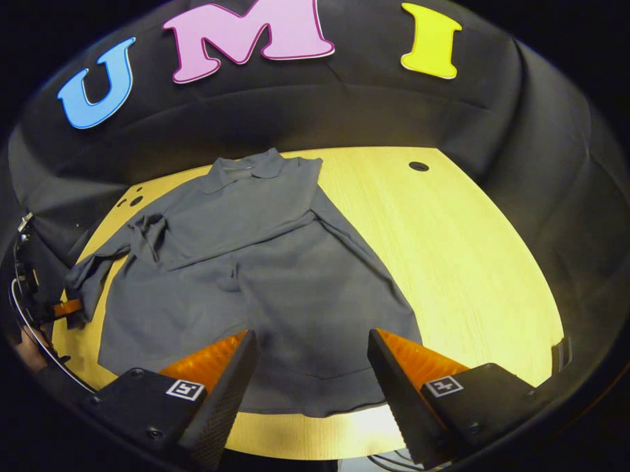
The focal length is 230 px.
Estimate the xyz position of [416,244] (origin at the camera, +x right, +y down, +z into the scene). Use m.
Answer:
(0.169, 0.015, 0.340)

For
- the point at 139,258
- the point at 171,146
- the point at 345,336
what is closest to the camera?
the point at 345,336

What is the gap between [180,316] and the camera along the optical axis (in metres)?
0.25

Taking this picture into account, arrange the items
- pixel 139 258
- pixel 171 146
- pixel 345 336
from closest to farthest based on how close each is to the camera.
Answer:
pixel 345 336, pixel 139 258, pixel 171 146

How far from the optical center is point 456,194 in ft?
1.43

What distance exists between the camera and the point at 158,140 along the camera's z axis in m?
0.46

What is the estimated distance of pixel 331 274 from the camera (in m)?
0.31

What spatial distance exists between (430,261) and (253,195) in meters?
0.38

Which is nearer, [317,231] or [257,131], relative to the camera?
[317,231]

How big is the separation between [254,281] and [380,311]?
0.17 metres

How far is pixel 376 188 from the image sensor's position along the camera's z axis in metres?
0.47

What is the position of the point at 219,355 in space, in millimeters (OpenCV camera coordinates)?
(-54, 78, 100)

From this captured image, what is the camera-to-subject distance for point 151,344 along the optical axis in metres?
0.21

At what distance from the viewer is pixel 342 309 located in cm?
26.5

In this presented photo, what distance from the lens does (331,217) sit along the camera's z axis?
37.9 centimetres

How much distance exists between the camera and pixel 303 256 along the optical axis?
33.3 cm

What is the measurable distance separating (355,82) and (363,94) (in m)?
0.05

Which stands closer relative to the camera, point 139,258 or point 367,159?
point 139,258

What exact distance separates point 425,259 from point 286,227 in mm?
236

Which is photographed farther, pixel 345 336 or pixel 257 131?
pixel 257 131

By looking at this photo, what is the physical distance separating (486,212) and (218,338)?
0.57 meters

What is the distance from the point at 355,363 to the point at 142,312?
1.066 feet

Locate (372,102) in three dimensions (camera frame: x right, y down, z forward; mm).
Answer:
(155, -404, 469)
